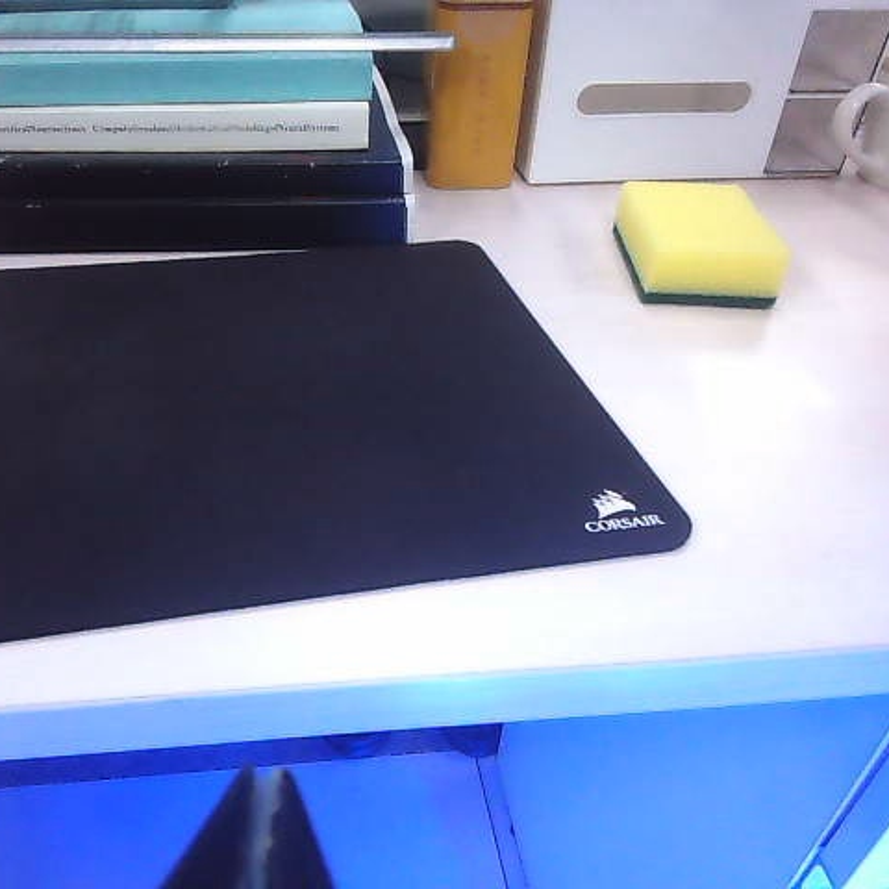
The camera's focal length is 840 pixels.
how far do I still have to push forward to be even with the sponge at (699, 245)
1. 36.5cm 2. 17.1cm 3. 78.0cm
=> 1. 36.5cm
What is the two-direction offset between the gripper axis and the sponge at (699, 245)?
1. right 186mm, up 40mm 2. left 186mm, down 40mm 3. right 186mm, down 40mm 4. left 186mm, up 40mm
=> 3. right 186mm, down 40mm
